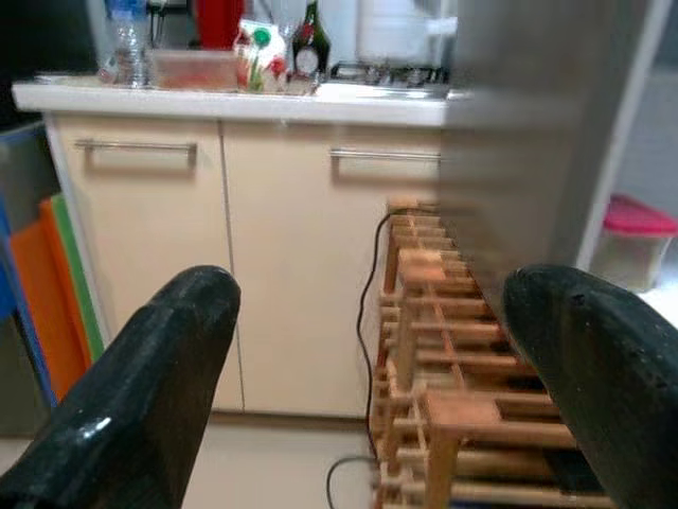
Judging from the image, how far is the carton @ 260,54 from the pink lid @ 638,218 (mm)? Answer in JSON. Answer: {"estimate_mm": 576}
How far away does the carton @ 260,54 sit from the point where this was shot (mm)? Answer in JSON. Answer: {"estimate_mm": 686}
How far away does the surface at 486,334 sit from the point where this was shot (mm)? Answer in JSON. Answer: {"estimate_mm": 419}
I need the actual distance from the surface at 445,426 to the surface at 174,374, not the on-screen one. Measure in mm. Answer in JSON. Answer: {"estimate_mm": 291}
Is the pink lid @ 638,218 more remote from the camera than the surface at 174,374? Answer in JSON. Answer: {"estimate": true}
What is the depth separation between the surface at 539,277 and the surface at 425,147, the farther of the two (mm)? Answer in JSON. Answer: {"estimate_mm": 625}
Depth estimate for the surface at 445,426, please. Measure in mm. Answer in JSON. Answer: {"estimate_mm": 313}
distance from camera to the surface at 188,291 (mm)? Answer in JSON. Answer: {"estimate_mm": 81}
